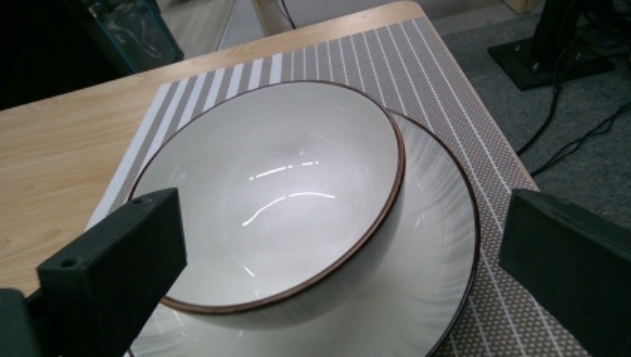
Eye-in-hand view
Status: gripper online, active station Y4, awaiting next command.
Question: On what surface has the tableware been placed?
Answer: A striped placemat on a wooden table

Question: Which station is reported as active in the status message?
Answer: The active station is reported as Y4.

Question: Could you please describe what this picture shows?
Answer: The picture shows a pale, dark-rimmed bowl resting on a matching plate, with the dark jaws of a gripper visible on either side.

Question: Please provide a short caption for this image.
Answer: Dark-rimmed bowl and plate between gripper jaws

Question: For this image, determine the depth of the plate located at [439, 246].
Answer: The plate located at [439, 246] sits about 15.2 centimetres away.

